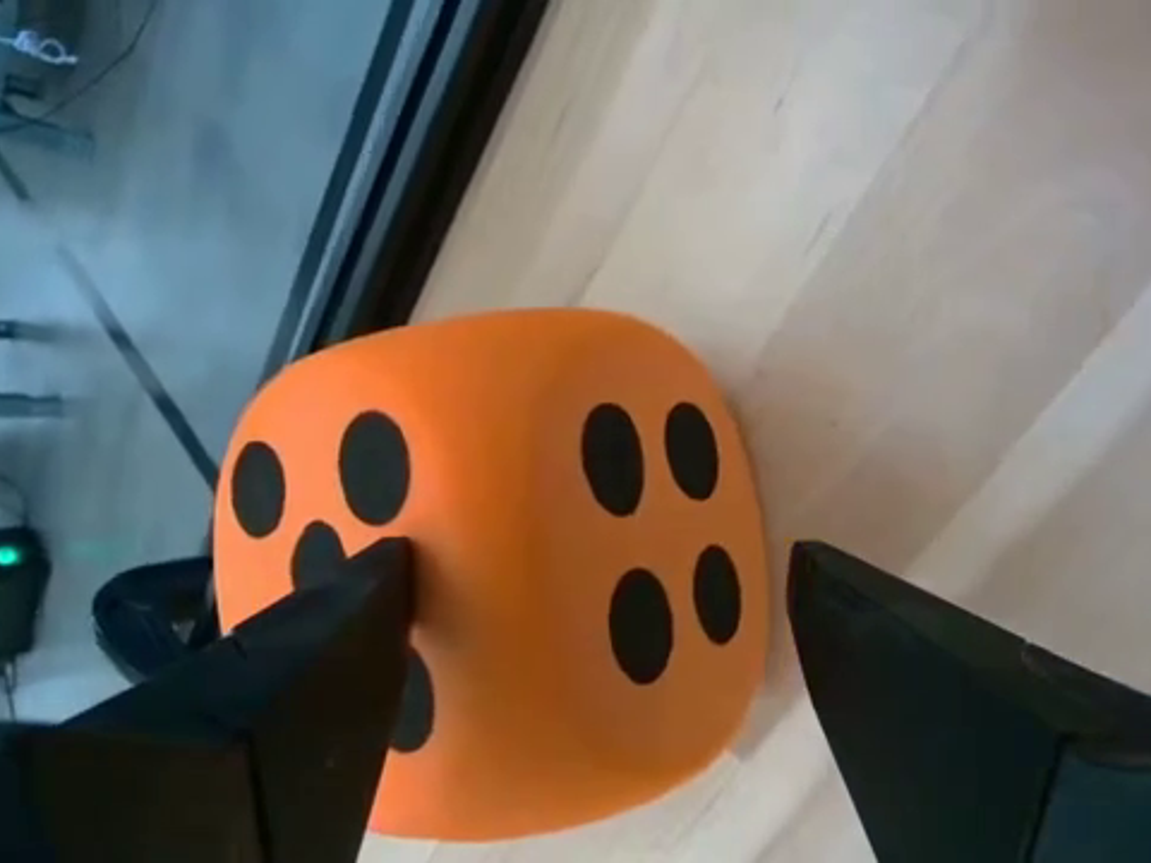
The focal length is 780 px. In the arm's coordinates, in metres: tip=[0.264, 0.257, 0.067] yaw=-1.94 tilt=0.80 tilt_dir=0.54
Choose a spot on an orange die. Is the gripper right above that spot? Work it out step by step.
Orange die: at (507, 435)
Spot straight below the gripper: (634, 570)
Error right in the image ~ -0.010 m
Error up in the image ~ 0.020 m
Image right, in the arm's axes = (cos(yaw), sin(yaw)) = (cos(-1.94), sin(-1.94)) = (-0.361, -0.933)
Image up, in the arm's axes = (-sin(yaw), cos(yaw)) = (0.933, -0.361)
Move = error right * image right + error up * image up = -0.010 * (-0.361, -0.933) + 0.020 * (0.933, -0.361) = (0.022, 0.002) m
Goal = tip + move = (0.264, 0.257) + (0.022, 0.002) = (0.286, 0.259) m
Distance to move = sqrt(0.022**2 + 0.002**2) = 0.022 m
Lined up (within 0.02 m)? 0.022 >= 0.02, so no
